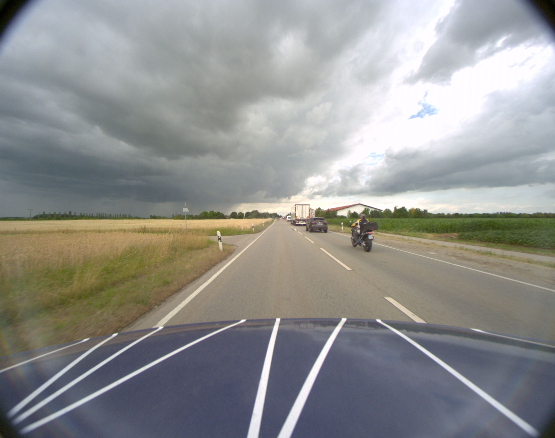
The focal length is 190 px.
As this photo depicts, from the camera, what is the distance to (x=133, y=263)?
6.97m

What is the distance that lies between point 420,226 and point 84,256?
2649 centimetres

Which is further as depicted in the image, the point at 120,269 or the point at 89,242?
the point at 89,242

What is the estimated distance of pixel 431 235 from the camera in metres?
18.5

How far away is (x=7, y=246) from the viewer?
9.31 metres

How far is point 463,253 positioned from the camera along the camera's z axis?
908 cm

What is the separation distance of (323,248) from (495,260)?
262 inches

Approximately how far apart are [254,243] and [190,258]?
16.6 feet

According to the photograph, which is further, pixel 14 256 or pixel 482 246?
pixel 482 246

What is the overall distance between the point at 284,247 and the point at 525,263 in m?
9.46

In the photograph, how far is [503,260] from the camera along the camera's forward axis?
7.49 metres

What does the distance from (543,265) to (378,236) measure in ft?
18.0

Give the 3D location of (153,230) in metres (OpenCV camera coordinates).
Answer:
(-12.61, 0.90, 19.59)

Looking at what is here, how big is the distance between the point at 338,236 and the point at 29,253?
17.4m

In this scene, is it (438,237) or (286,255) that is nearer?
(286,255)

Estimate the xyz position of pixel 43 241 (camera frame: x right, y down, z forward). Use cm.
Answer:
(-1318, 114, 1093)

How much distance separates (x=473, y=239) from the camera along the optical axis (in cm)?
1361

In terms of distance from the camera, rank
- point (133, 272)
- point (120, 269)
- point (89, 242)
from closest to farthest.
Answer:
point (133, 272), point (120, 269), point (89, 242)

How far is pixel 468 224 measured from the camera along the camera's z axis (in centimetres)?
2003

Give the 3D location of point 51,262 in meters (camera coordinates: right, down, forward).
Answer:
(-7.42, 1.35, 6.37)

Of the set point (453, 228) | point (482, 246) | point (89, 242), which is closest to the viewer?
point (89, 242)

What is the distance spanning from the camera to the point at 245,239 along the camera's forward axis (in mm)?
15624

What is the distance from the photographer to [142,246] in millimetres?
8467
